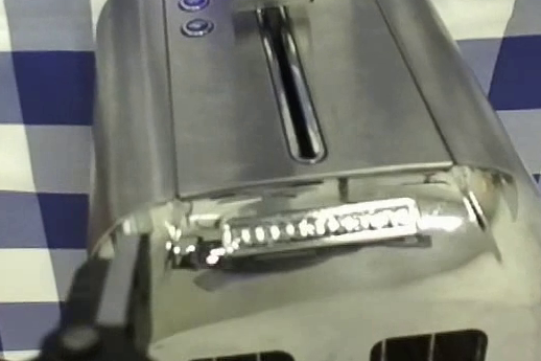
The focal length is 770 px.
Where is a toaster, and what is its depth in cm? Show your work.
Location: (311, 167)
Endpoints: (93, 182), (539, 196)
Size in pixels = √((539 − 93)² + (196 − 182)²) = 446 px
Actual size ≈ 13.9 cm
Depth = focal length × actual size / size in pixels = 770 × 13.9 / 446 = 24.0 cm
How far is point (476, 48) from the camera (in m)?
0.376
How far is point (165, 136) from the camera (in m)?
0.244
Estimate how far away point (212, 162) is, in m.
0.229
